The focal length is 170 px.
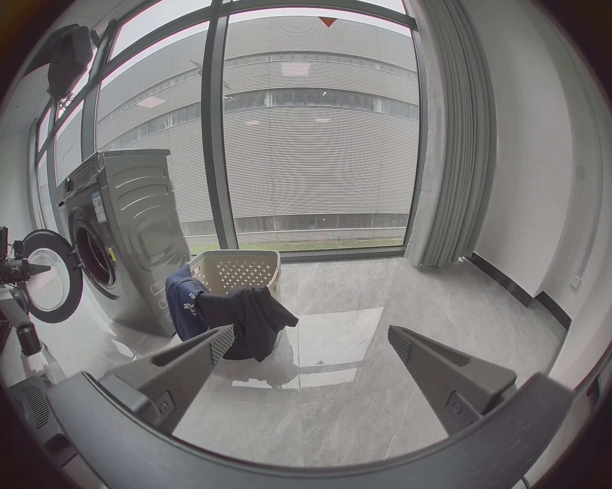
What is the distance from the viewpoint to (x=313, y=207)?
117.8 cm

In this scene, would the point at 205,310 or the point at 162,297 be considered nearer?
the point at 205,310

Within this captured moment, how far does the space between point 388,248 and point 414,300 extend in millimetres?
605

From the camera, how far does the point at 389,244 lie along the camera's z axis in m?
1.368

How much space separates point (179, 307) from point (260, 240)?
846 mm

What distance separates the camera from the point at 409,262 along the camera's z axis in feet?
3.987

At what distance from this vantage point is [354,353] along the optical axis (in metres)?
0.593

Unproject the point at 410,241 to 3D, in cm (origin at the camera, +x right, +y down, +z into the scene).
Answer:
(79.7, -2.2, 114.8)

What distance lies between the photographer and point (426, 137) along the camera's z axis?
2.997ft

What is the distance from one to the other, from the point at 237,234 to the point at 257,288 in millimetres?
882

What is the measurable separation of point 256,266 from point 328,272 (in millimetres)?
584

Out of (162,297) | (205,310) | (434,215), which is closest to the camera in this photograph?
(205,310)

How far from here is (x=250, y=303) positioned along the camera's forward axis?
443 millimetres

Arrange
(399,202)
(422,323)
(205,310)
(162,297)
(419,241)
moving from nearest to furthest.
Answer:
(205,310), (162,297), (422,323), (419,241), (399,202)

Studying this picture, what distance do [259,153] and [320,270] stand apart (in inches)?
35.48

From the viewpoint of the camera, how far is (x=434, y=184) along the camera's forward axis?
33.78 inches

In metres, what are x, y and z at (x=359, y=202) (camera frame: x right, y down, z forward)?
(0.399, -0.313, 1.188)

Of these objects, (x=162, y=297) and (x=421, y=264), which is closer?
(x=162, y=297)

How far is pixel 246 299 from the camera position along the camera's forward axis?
1.453ft

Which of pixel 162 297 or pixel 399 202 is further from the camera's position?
pixel 399 202

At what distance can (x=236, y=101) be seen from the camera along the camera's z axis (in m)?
0.806

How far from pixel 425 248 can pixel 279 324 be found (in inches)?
43.79

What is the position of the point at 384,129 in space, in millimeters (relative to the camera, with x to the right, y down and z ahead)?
(555, -813, 959)
